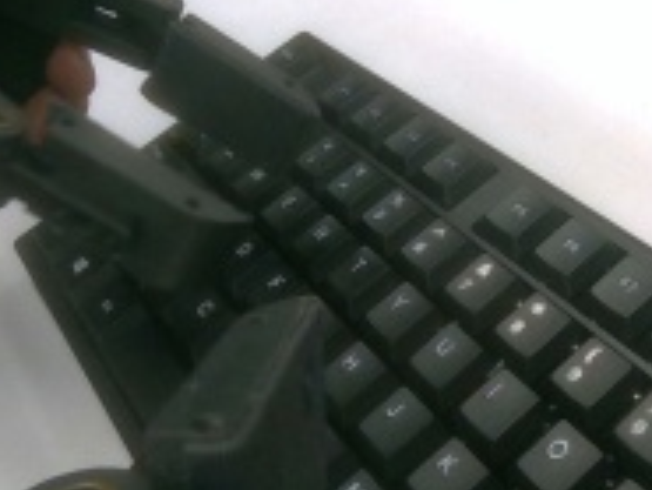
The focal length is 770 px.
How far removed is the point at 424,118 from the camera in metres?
0.236

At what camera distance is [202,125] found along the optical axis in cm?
21.1

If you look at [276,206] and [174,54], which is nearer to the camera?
[174,54]

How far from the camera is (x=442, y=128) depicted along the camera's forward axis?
231mm

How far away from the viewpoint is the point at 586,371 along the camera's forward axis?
15.8 centimetres

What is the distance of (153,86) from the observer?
0.208m

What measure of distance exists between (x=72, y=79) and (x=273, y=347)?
15.7cm

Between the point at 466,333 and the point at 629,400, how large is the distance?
0.144 ft

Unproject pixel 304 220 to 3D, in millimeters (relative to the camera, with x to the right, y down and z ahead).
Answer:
(-5, -7, 226)

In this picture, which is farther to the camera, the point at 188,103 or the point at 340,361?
the point at 188,103

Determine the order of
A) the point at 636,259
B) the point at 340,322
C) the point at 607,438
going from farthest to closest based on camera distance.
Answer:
the point at 340,322 > the point at 636,259 > the point at 607,438

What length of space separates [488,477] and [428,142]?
10.6cm

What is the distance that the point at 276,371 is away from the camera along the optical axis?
8.3 cm

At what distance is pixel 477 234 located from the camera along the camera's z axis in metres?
0.200

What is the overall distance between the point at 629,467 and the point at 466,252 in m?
0.070

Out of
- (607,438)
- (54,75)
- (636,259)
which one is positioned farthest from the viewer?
(54,75)

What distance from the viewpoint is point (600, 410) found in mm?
152

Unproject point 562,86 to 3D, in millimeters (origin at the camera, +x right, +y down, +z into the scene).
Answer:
(80, -54, 255)

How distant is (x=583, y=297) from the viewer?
0.565 feet

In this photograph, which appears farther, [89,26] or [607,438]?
[89,26]

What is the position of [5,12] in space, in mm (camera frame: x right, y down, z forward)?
(-75, -55, 203)

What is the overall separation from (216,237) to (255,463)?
9.2 cm

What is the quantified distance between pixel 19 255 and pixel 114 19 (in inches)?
4.15
